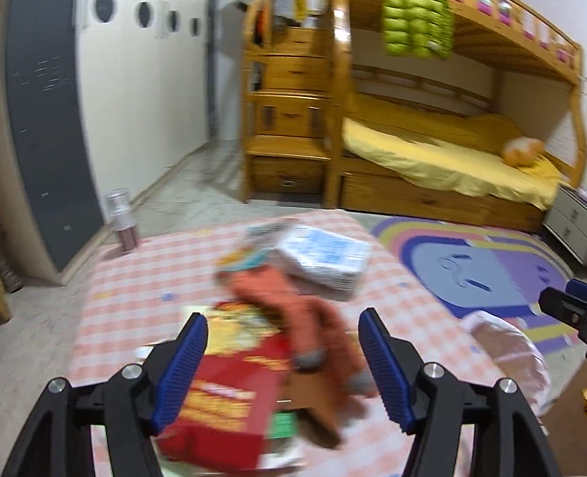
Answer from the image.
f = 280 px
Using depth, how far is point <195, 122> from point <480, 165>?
About 82.4 in apart.

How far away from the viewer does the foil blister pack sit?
I can't spot any foil blister pack.

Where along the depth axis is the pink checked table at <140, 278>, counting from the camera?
Roughly 12.7 in.

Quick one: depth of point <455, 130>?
Close to 78.4 in.

